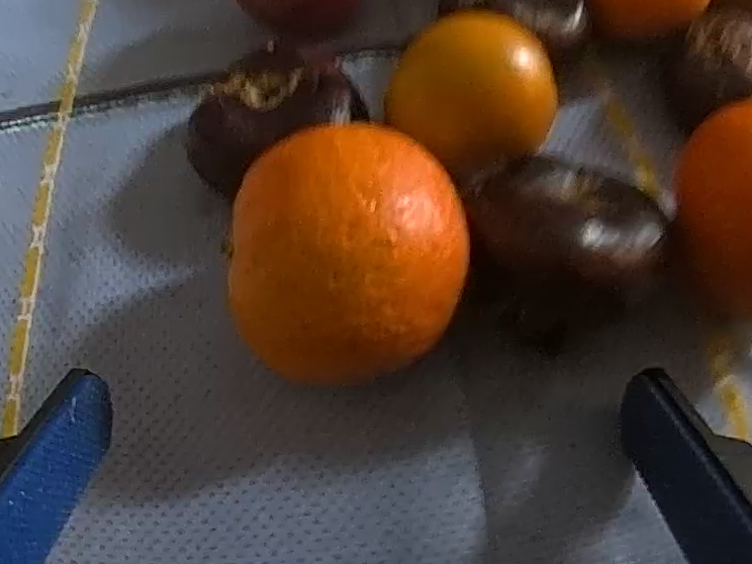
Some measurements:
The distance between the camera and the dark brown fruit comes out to 10.5 cm.
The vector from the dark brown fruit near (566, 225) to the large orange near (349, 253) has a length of 4.0 cm.
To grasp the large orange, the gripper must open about 4.0 cm.
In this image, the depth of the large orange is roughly 9.3 cm.
